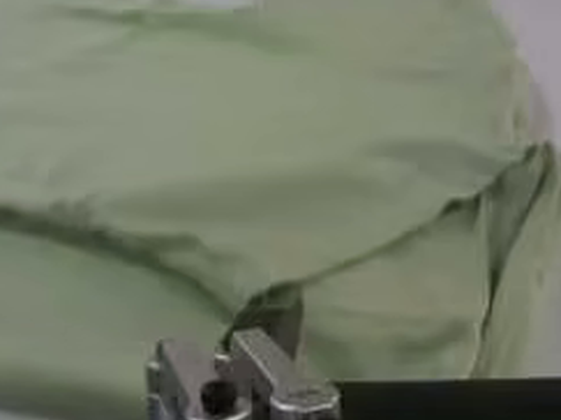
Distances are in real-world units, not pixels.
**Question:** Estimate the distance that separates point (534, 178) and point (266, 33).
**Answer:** 0.217 m

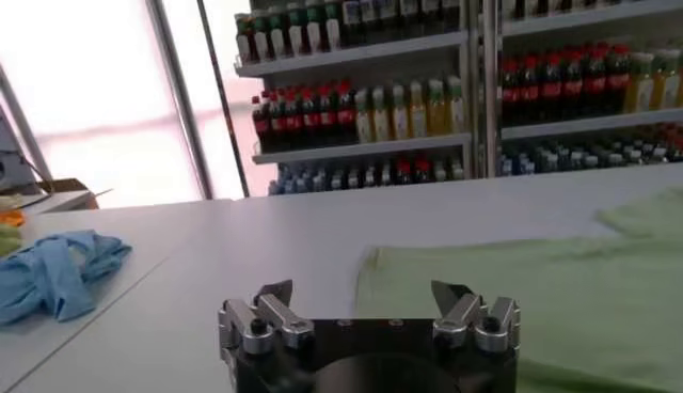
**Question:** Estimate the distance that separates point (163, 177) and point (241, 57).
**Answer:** 1.291 m

